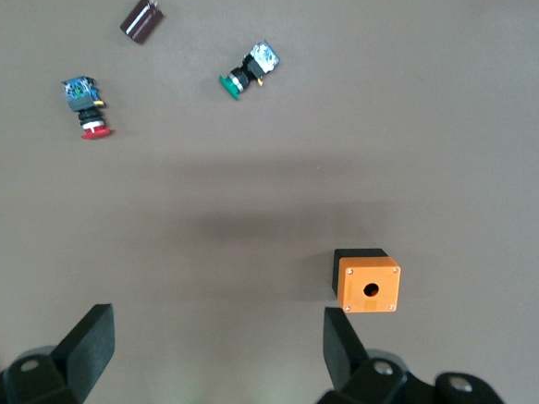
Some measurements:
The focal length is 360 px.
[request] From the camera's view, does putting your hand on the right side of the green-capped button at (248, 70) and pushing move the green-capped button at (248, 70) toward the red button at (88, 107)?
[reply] yes
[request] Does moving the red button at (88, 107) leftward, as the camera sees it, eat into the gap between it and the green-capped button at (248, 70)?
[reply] no
